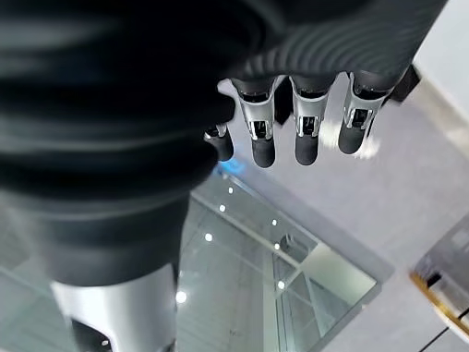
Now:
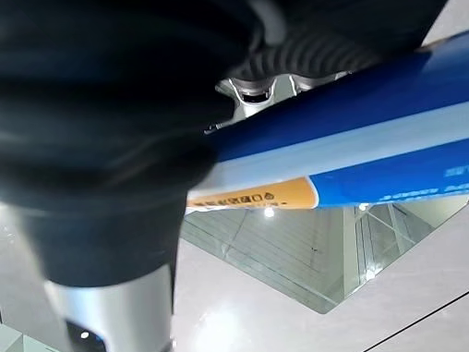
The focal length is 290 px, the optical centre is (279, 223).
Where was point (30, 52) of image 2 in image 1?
on the gripper
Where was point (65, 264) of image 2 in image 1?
on the gripper
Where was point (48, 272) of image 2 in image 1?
on the gripper
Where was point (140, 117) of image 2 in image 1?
on the gripper
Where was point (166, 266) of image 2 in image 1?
on the gripper
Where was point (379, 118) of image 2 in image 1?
out of view
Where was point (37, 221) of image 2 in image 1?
on the gripper
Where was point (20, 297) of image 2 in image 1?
out of view
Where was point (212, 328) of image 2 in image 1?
out of view
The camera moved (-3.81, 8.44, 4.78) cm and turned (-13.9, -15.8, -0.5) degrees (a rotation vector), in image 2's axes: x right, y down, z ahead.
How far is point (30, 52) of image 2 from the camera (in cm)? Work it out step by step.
Match in image 1: it moves with the camera, so can't triangulate
Depth by eye ≈ 4.7 cm
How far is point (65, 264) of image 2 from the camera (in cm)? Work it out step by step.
Match in image 1: it moves with the camera, so can't triangulate
Depth by eye ≈ 6.5 cm
